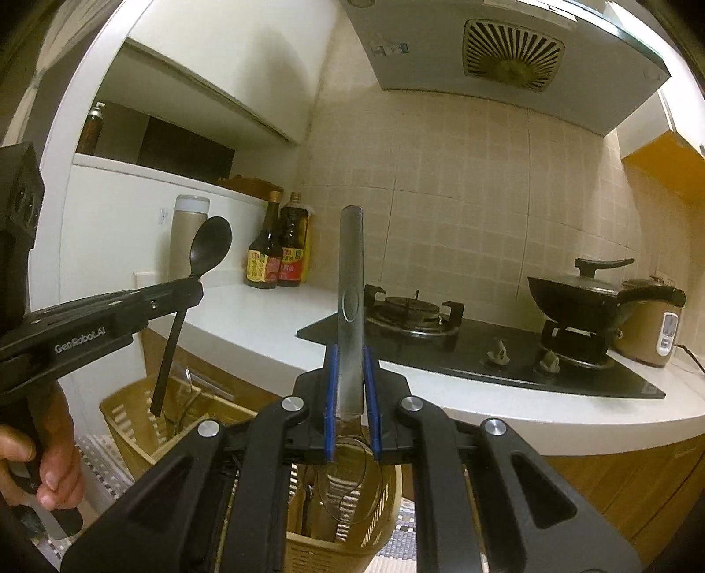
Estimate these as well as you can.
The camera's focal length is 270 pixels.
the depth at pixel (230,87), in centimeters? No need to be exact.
50cm.
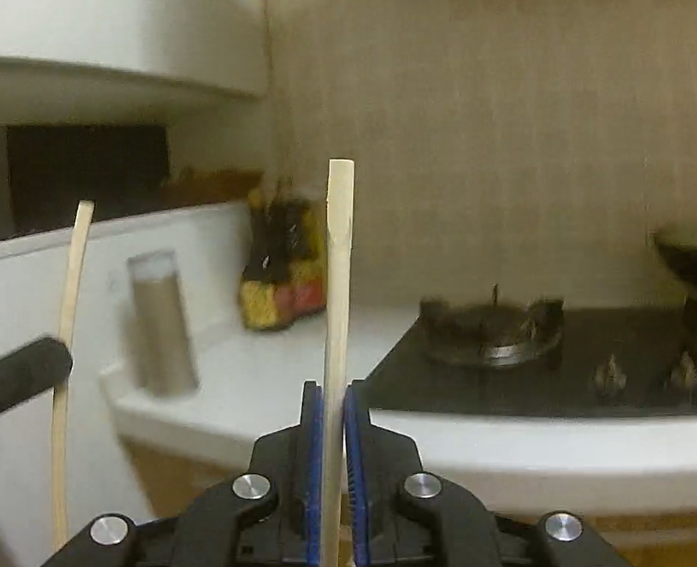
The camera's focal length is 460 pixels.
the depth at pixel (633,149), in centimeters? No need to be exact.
74cm.
